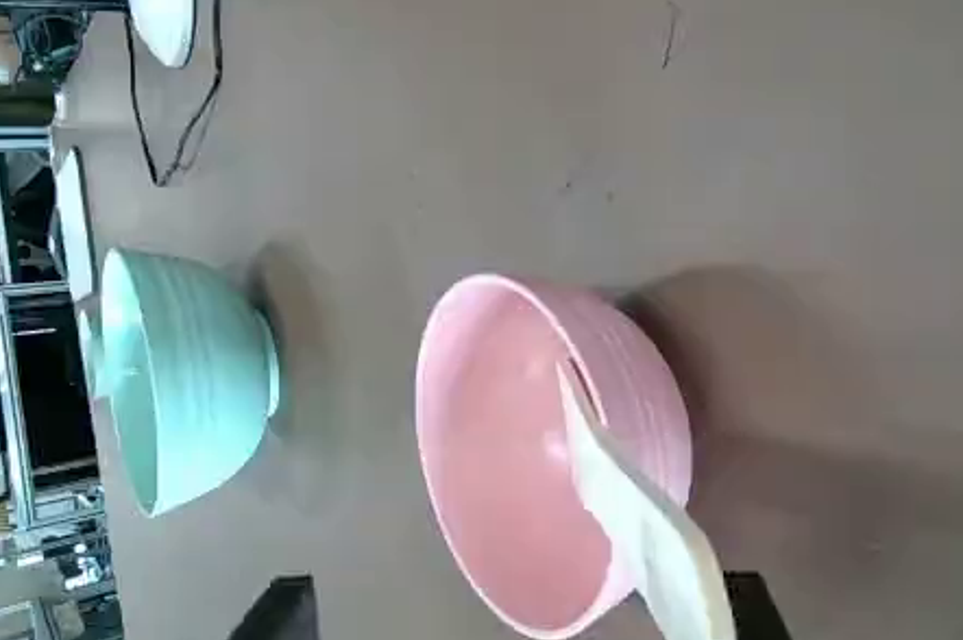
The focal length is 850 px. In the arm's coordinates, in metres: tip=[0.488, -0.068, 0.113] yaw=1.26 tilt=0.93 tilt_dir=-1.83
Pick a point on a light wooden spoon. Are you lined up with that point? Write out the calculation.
Light wooden spoon: pixel (643, 532)
Spot straight below the gripper: (645, 546)
Gap right in the picture ~ 0.006 m
Gap up in the picture ~ 0.007 m
Picture right, in the arm's axes = (cos(yaw), sin(yaw)) = (cos(1.26), sin(1.26)) = (0.306, 0.952)
Picture up, in the arm's axes = (-sin(yaw), cos(yaw)) = (-0.952, 0.306)
Move = gap right * picture right + gap up * picture up = 0.006 * (0.306, 0.952) + 0.007 * (-0.952, 0.306) = (-0.005, 0.008) m
Target = tip + move = (0.488, -0.068) + (-0.005, 0.008) = (0.483, -0.060) m
Distance to move = sqrt((-0.005)**2 + 0.008**2) = 0.009 m
Lined up (within 0.02 m)? 0.009 < 0.02, so yes
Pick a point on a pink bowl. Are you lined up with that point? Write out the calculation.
Pink bowl: pixel (526, 456)
Spot straight below the gripper: (645, 546)
Gap right in the picture ~ -0.140 m
Gap up in the picture ~ -0.035 m, ignoring height (the point only appears above the landing spot because of the viewpoint)
Picture right, in the arm's axes = (cos(yaw), sin(yaw)) = (cos(1.26), sin(1.26)) = (0.306, 0.952)
Picture up, in the arm's axes = (-sin(yaw), cos(yaw)) = (-0.952, 0.306)
Move = gap right * picture right + gap up * picture up = -0.140 * (0.306, 0.952) + (-0.035) * (-0.952, 0.306) = (-0.010, -0.144) m
Target = tip + move = (0.488, -0.068) + (-0.010, -0.144) = (0.478, -0.212) m
Distance to move = sqrt((-0.010)**2 + (-0.144)**2) = 0.144 m
Lined up (within 0.02 m)? 0.144 >= 0.02, so no
